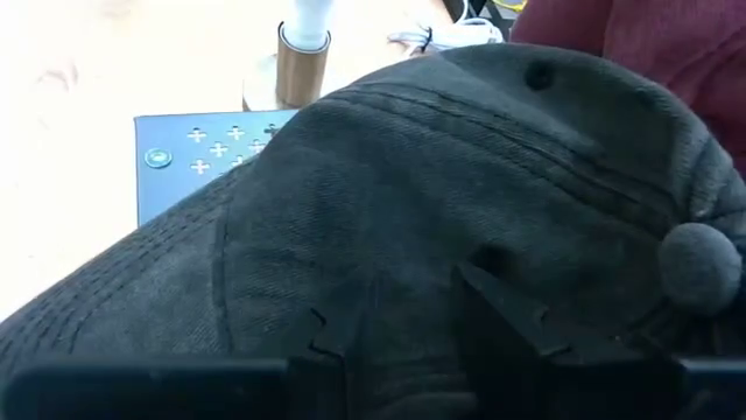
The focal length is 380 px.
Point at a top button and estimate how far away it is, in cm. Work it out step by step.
Location: (698, 263)
Endpoints: (681, 304), (717, 231)
Size in pixels = sqrt((717 - 681)^2 + (304 - 231)^2) = 81 px
Actual size ≈ 1.7 cm
Distance = focal length * actual size / size in pixels = 380 * 1.7 / 81 = 8.0 cm
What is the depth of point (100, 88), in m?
0.303
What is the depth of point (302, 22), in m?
0.267
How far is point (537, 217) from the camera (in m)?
0.098
